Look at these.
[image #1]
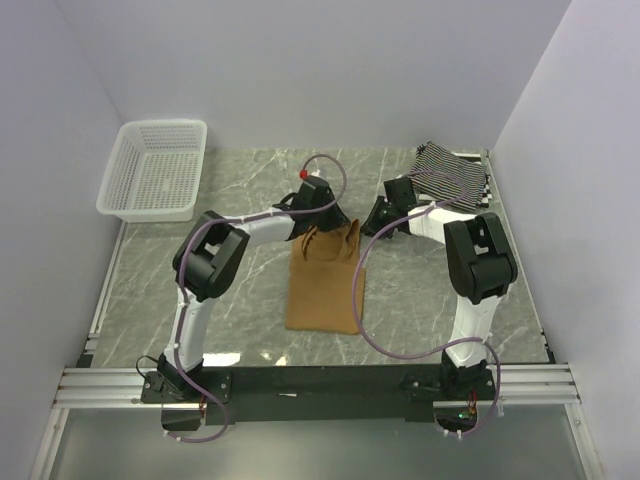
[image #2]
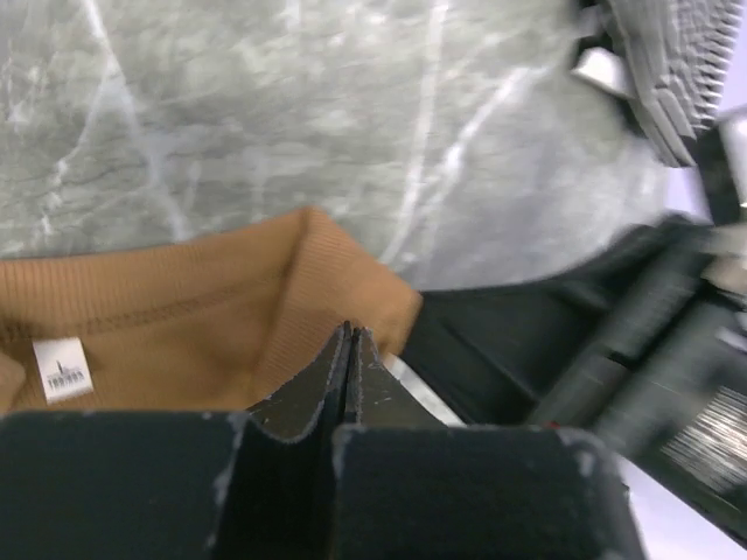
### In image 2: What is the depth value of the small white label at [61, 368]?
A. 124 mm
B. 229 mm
A

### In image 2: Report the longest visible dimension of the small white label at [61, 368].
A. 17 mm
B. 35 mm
A

